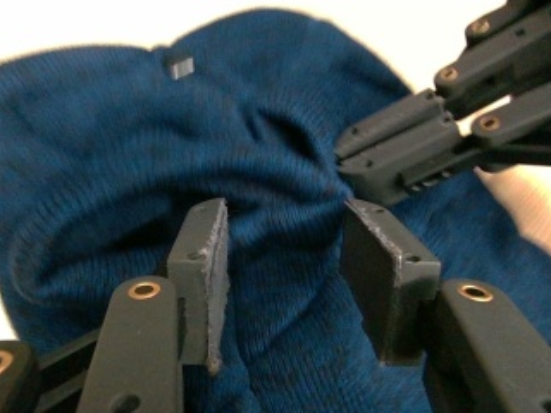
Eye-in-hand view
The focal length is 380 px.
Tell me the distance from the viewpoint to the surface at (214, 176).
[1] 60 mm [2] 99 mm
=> [2] 99 mm
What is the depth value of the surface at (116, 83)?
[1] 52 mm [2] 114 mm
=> [2] 114 mm
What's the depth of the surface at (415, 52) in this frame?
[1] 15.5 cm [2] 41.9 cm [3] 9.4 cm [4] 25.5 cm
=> [4] 25.5 cm
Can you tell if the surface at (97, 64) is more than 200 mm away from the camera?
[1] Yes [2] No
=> [2] No
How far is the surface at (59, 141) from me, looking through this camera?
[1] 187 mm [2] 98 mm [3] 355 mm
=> [2] 98 mm
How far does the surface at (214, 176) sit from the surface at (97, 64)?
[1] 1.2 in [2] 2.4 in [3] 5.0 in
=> [2] 2.4 in
